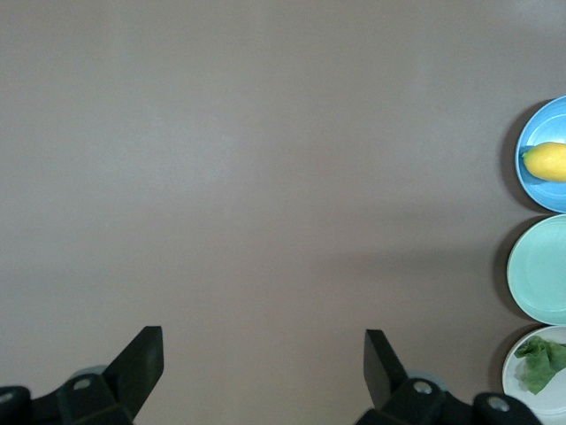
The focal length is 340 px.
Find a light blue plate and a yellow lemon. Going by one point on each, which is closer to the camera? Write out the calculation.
Light blue plate: pixel (537, 258), depth ≈ 60.0 cm
Yellow lemon: pixel (545, 158), depth ≈ 53.9 cm
Compare the depths: 53.9 < 60.0
Closer to the camera: yellow lemon
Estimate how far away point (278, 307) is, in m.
0.62
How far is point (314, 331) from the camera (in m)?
0.63
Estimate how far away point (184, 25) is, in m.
0.57
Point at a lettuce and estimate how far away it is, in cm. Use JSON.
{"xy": [545, 356], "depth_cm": 60.5}
